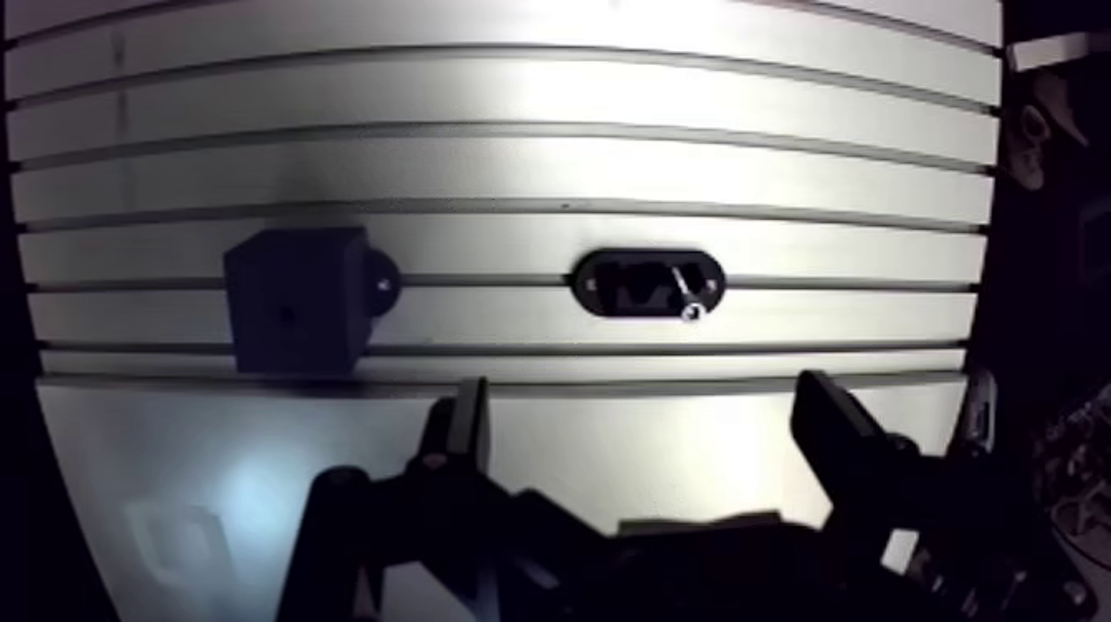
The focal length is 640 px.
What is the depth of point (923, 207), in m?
0.417
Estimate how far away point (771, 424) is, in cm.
45.2
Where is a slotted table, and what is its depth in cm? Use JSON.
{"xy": [495, 148], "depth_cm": 39.1}
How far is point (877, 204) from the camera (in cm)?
41.4
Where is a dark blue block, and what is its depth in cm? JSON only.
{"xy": [295, 298], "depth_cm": 34.4}
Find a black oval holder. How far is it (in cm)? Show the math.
Pixel: (648, 285)
Endpoints: (566, 280), (728, 286)
Apparent size = sqrt((728 - 566)^2 + (286 - 280)^2) = 162 px
True size: about 11.0 cm
Distance = focal length * true size / apparent size = 640 * 11.0 / 162 = 43.5 cm
